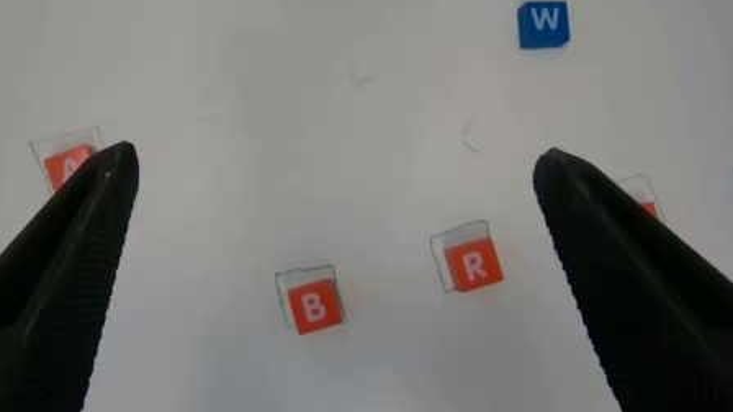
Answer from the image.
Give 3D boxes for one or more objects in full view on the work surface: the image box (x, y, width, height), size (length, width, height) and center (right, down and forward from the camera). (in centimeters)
1. red letter cube: [432, 221, 72, 72], [4.1, 4.0, 1.5], [6.8, 3.4, 36.9] cm
2. blue letter cube: [517, 2, 54, 47], [3.2, 2.9, 1.6], [12.3, -12.6, 38.7] cm

